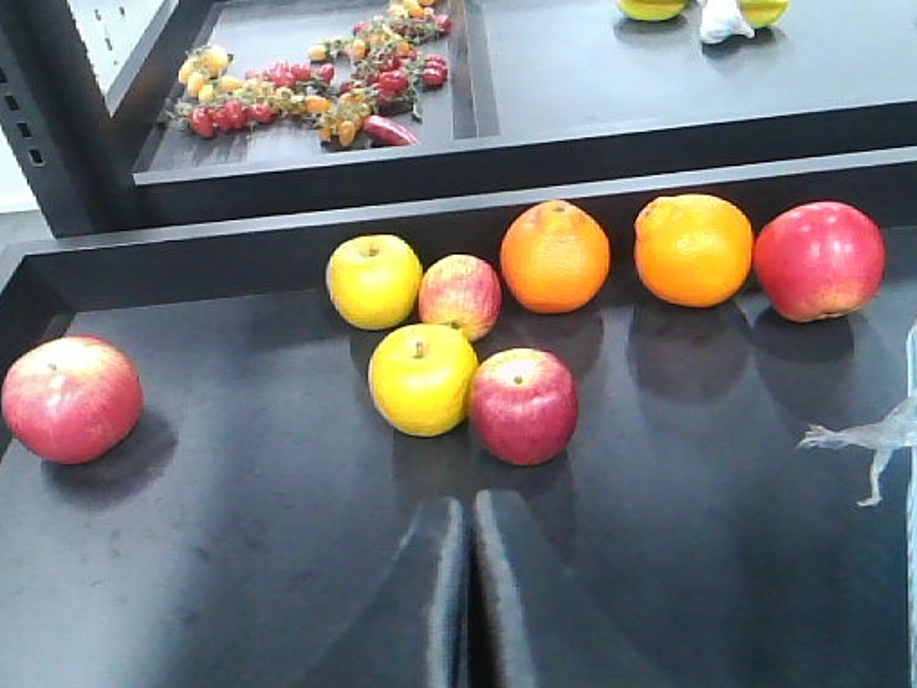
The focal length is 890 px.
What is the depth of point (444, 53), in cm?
119.6
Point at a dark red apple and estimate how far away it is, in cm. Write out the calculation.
Position in the image: (73, 392)
Edges: (39, 347), (108, 450)
Apparent size = sqrt((108 - 39)^2 + (450 - 347)^2) = 124 px
Physical size ≈ 9.0 cm
Depth = focal length * physical size / apparent size = 890 * 9.0 / 124 = 64.6 cm
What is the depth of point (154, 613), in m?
0.563
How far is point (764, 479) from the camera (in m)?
0.601
